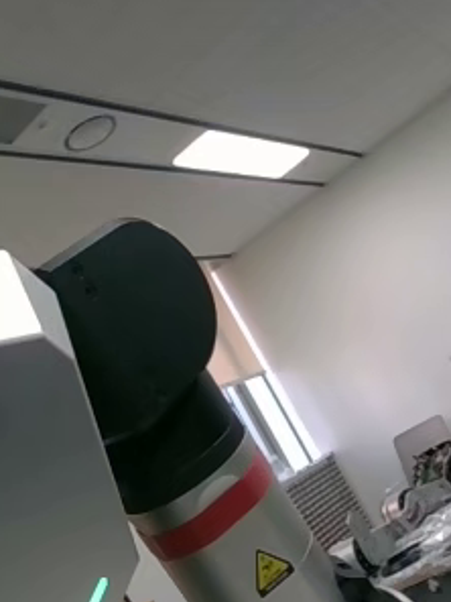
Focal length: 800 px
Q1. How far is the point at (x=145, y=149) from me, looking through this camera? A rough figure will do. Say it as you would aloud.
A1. Three hundred seventy centimetres

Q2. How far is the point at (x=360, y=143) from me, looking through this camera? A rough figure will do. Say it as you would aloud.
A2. Four hundred eighty-nine centimetres

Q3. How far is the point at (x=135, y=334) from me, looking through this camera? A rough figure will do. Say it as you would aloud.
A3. Forty centimetres

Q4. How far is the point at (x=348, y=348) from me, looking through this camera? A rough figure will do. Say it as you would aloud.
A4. Five hundred twenty-three centimetres

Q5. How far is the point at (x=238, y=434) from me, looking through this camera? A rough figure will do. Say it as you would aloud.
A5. Forty-four centimetres

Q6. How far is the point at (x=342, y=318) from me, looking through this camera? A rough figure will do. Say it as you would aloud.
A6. Five hundred twenty-five centimetres

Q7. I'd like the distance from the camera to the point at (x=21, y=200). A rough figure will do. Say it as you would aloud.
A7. Three hundred fifty-eight centimetres

